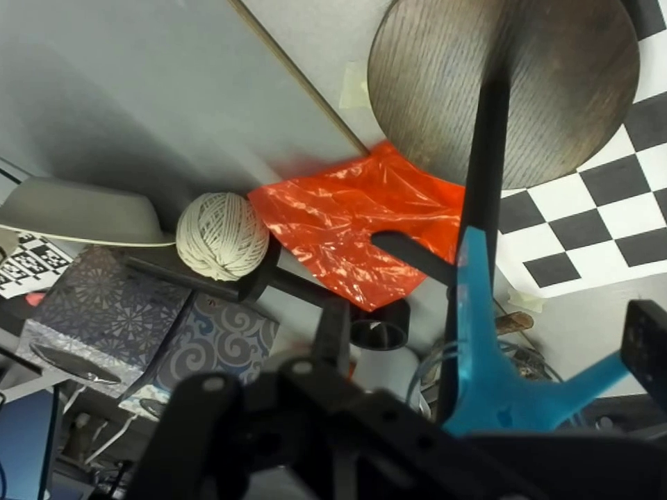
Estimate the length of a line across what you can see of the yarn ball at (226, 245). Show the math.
Physical size ≈ 7.8 cm
Edge pixels: (193, 201), (247, 274)
Size in pixels = sqrt((247 - 193)^2 + (274 - 201)^2) = 91 px
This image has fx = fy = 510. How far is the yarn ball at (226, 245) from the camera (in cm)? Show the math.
Depth = focal length * physical size / size in pixels = 510 * 7.8 / 91 = 43.7 cm
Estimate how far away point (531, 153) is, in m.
0.350
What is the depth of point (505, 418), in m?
0.144
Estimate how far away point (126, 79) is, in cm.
39.4
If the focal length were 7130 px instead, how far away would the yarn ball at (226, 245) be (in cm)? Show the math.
Depth = focal length * physical size / size in pixels = 7130 * 7.8 / 91 = 611.1 cm
